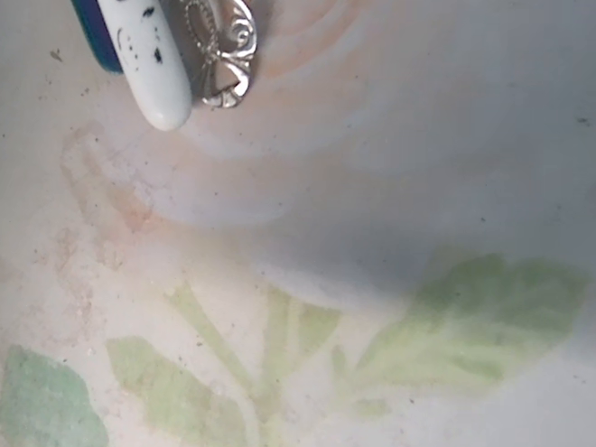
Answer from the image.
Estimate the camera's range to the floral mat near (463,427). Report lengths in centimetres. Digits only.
17.5
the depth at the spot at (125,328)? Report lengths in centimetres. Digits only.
16.7
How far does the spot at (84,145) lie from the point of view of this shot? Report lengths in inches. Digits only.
6.4
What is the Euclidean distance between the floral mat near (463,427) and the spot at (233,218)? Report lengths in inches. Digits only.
3.0
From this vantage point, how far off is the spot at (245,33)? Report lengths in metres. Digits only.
0.162
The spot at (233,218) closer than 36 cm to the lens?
Yes
